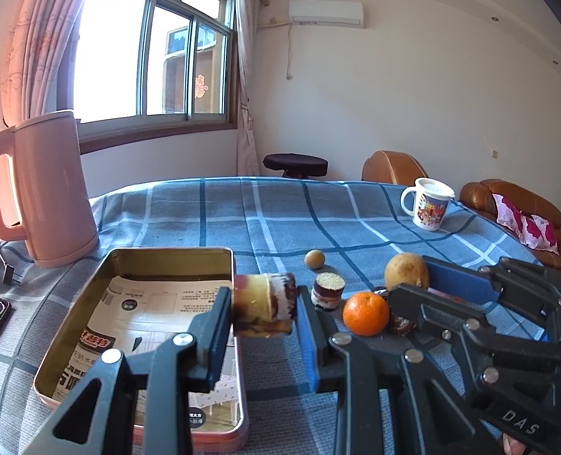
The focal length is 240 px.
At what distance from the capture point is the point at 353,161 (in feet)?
8.042

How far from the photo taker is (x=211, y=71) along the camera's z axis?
1881mm

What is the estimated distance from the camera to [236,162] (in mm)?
2494

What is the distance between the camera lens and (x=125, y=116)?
106.7cm

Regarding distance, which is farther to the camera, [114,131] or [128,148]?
[128,148]

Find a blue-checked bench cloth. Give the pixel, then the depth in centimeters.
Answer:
[270,214], 44.8 centimeters

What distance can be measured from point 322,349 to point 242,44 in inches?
100.46

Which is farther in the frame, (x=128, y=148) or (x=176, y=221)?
(x=128, y=148)

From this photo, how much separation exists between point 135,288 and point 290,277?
0.719ft

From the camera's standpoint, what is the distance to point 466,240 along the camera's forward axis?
0.418 m

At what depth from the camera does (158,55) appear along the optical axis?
118.5 cm

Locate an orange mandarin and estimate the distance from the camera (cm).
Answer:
[365,313], 20.8 cm

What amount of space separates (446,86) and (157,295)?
2970 millimetres

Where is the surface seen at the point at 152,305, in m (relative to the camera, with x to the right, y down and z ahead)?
(-0.137, 0.084, 0.225)

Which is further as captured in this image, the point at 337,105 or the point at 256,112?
the point at 256,112

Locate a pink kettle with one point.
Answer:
(47, 191)

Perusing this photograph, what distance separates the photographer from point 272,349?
7.80 inches

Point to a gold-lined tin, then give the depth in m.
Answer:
(173, 257), 0.257 m

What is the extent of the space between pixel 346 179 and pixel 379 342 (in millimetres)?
2501

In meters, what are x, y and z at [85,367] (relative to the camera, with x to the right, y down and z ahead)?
(-0.164, 0.121, 0.130)

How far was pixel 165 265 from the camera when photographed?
0.260m
